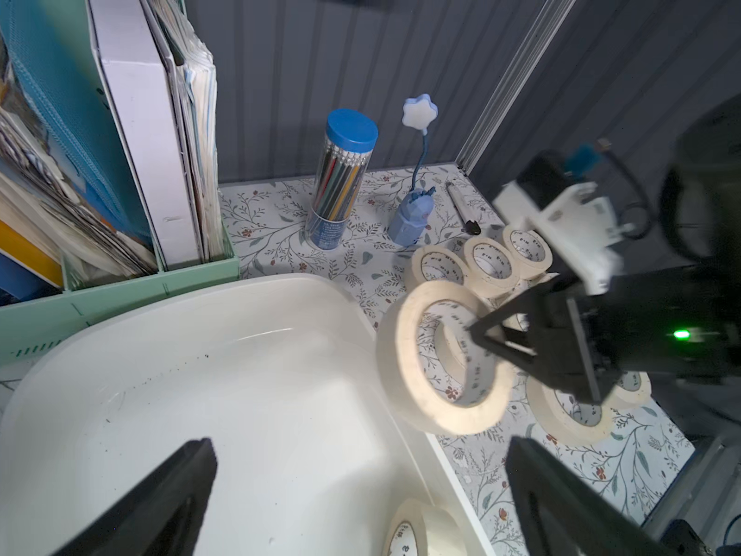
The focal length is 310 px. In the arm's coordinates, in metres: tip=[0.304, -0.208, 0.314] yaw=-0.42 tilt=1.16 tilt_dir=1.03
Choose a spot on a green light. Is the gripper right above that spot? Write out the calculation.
Green light: at (682, 334)
Spot straight below the gripper: (279, 518)
Gap right in the image ≈ 0.188 m
Gap up in the image ≈ 0.063 m
Image right, in the arm's axes = (cos(yaw), sin(yaw)) = (cos(-0.42), sin(-0.42)) = (0.913, -0.408)
Image up, in the arm's axes = (-sin(yaw), cos(yaw)) = (0.408, 0.913)
Move = gap right × image right + gap up × image up = 0.188 × (0.913, -0.408) + 0.063 × (0.408, 0.913) = (0.197, -0.019) m
New position = tip + move = (0.304, -0.208) + (0.197, -0.019) = (0.501, -0.227) m
Length of the move = √(0.197² + (-0.019)²) = 0.198 m
Lined up (within 0.02 m)? 0.198 ≥ 0.02, so no
